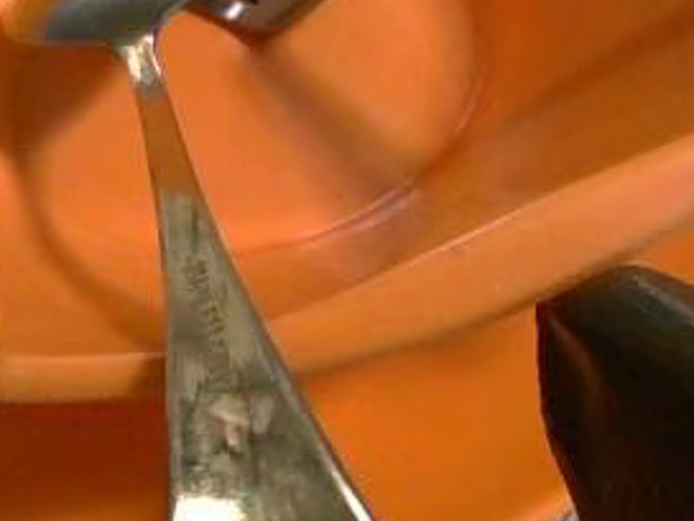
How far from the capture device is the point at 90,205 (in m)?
0.17

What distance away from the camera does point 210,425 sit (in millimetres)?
84

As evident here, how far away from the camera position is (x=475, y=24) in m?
0.19

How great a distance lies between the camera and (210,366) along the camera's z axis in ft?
0.29

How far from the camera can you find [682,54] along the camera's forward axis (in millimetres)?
140

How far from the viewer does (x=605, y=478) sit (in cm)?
9.3

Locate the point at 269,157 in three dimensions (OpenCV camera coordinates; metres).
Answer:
(-0.013, -0.017, 0.174)

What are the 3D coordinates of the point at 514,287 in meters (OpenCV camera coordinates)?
(0.014, 0.002, 0.095)

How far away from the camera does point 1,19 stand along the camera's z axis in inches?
7.49

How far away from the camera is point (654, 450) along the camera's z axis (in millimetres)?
85

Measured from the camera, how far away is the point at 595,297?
93 mm
